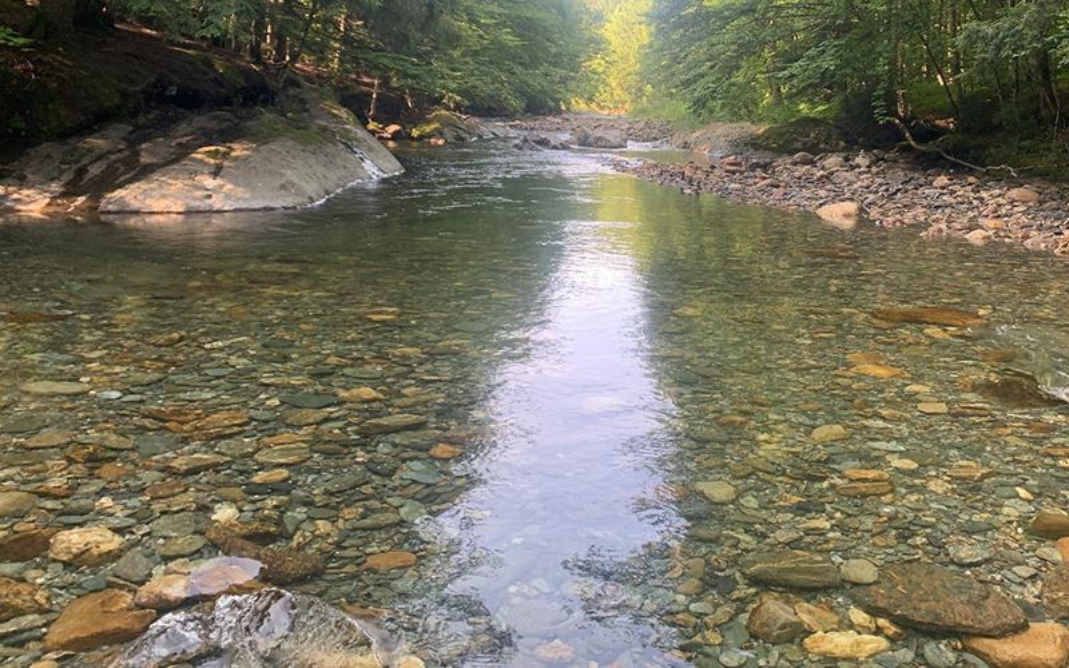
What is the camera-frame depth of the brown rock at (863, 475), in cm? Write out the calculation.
Edge pixels: (842, 474), (889, 475)
Real size across the view: about 19.0 cm
Size in the image = sqrt((889 - 842)^2 + (475 - 474)^2) = 47 px
Focal length: about 710 px
Distance from the camera = focal length * real size / size in the image = 710 * 19.0 / 47 = 287.0 cm
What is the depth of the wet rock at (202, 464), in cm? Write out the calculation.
Edge pixels: (166, 467), (230, 458)
Real size across the view: about 25.4 cm
Size in the image = sqrt((230 - 166)^2 + (467 - 458)^2) = 65 px
Distance from the camera = focal length * real size / size in the image = 710 * 25.4 / 65 = 277.4 cm
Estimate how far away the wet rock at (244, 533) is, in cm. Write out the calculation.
Edge pixels: (205, 535), (280, 530)
Real size across the view: about 25.0 cm
Size in the image = sqrt((280 - 205)^2 + (535 - 530)^2) = 75 px
Distance from the camera = focal length * real size / size in the image = 710 * 25.0 / 75 = 236.7 cm
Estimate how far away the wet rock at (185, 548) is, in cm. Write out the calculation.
Edge pixels: (159, 552), (206, 541)
Real size across the view: about 15.7 cm
Size in the image = sqrt((206 - 159)^2 + (552 - 541)^2) = 48 px
Distance from the camera = focal length * real size / size in the image = 710 * 15.7 / 48 = 232.2 cm
